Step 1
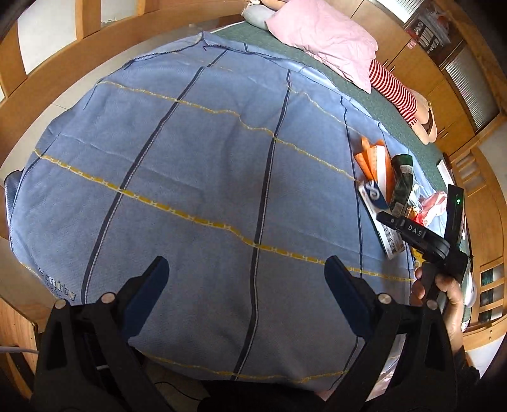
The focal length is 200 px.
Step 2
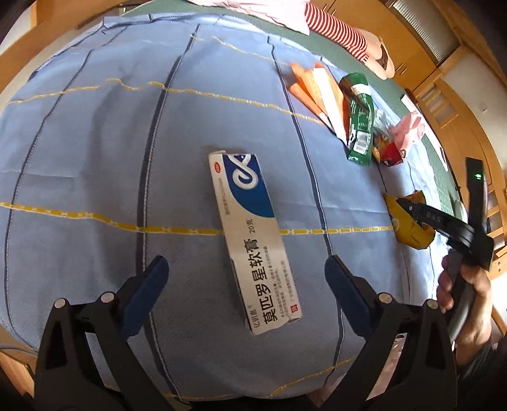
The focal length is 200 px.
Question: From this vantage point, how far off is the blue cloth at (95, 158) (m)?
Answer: 0.129 m

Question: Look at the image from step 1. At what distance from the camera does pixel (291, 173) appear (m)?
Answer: 0.253 m

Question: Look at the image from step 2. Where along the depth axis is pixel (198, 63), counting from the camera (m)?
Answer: 0.212 m

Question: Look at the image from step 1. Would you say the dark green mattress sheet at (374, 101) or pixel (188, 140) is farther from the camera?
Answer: the dark green mattress sheet at (374, 101)

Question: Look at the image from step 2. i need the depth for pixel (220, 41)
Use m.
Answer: 0.255 m

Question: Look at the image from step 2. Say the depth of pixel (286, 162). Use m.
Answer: 0.195 m

